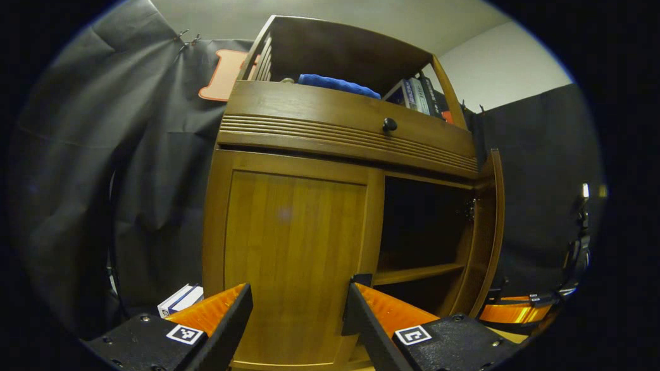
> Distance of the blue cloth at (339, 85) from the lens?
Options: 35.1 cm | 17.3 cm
35.1 cm
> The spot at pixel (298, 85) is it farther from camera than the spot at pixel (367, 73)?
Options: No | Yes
No
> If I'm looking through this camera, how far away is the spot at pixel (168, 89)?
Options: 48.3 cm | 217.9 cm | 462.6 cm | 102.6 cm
48.3 cm
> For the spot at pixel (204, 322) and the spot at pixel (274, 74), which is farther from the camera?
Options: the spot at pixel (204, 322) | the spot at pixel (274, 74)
the spot at pixel (274, 74)
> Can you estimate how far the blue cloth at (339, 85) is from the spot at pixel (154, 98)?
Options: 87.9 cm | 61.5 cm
61.5 cm
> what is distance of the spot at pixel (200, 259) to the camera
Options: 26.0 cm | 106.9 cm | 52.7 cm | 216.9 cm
52.7 cm
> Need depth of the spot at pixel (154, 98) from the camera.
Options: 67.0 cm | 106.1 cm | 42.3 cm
42.3 cm
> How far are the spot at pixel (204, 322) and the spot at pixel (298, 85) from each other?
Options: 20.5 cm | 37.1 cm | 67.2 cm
37.1 cm
